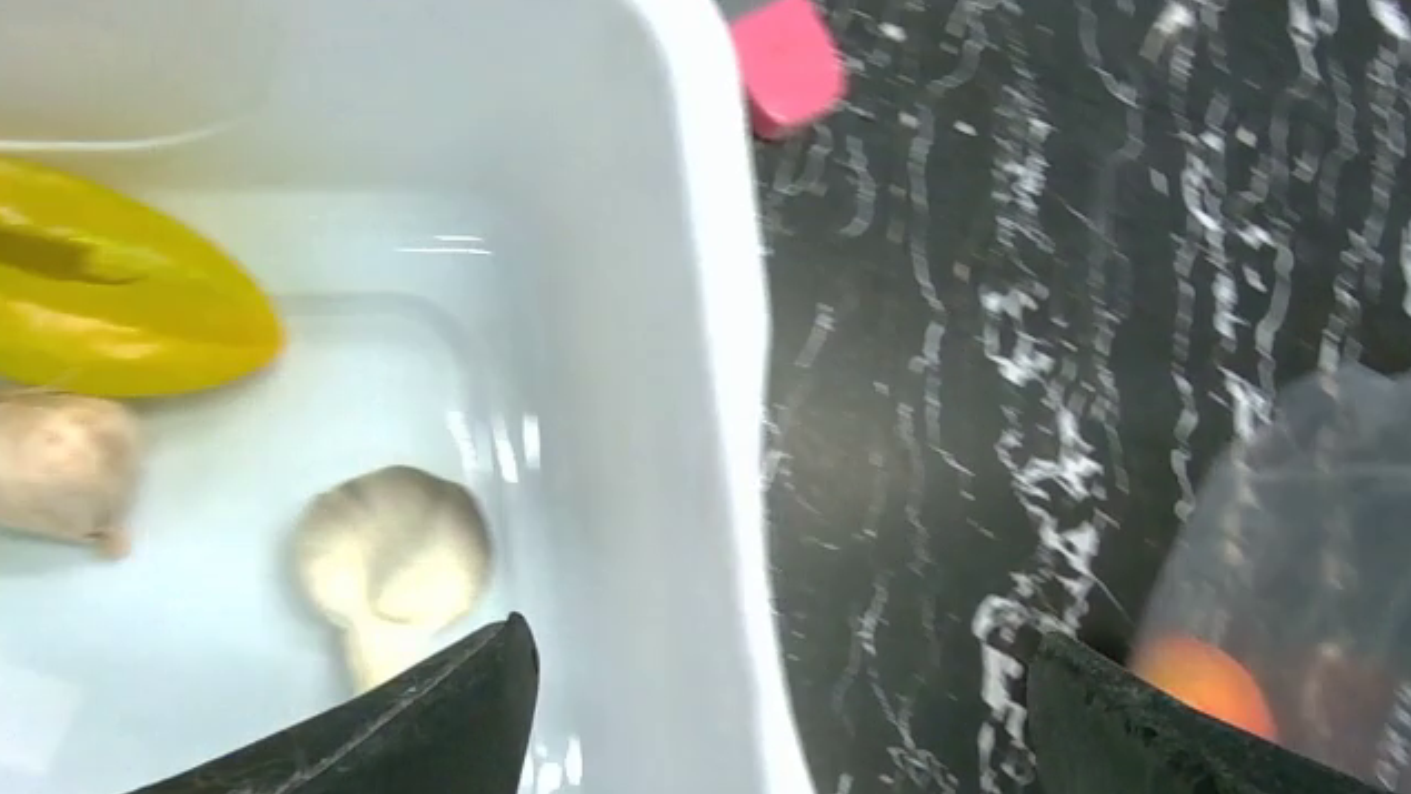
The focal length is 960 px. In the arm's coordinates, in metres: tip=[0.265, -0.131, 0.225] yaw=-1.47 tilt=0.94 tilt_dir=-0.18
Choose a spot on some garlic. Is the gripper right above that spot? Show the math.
Garlic: pixel (38, 459)
Going straight down, the gripper lands at: (590, 598)
Error right in the picture ≈ -0.151 m
Error up in the picture ≈ 0.040 m
Picture right, in the arm's axes = (cos(yaw), sin(yaw)) = (cos(-1.47), sin(-1.47)) = (0.101, -0.995)
Picture up, in the arm's axes = (-sin(yaw), cos(yaw)) = (0.995, 0.101)
Move = error right · picture right + error up · picture up = -0.151 · (0.101, -0.995) + 0.040 · (0.995, 0.101) = (0.025, 0.154) m
Target = tip + move = (0.265, -0.131) + (0.025, 0.154) = (0.290, 0.023) m
Distance to move = √(0.025² + 0.154²) = 0.156 m
Lined up (within 0.02 m)? 0.156 ≥ 0.02, so no
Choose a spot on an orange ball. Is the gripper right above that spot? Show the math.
Orange ball: pixel (1189, 670)
Going straight down, the gripper lands at: (590, 598)
Error right in the picture ≈ 0.277 m
Error up in the picture ≈ -0.038 m
Picture right, in the arm's axes = (cos(yaw), sin(yaw)) = (cos(-1.47), sin(-1.47)) = (0.101, -0.995)
Picture up, in the arm's axes = (-sin(yaw), cos(yaw)) = (0.995, 0.101)
Move = error right · picture right + error up · picture up = 0.277 · (0.101, -0.995) + (-0.038) · (0.995, 0.101) = (-0.010, -0.279) m
Target = tip + move = (0.265, -0.131) + (-0.010, -0.279) = (0.255, -0.410) m
Distance to move = √((-0.010)² + (-0.279)²) = 0.279 m
Lined up (within 0.02 m)? 0.279 ≥ 0.02, so no
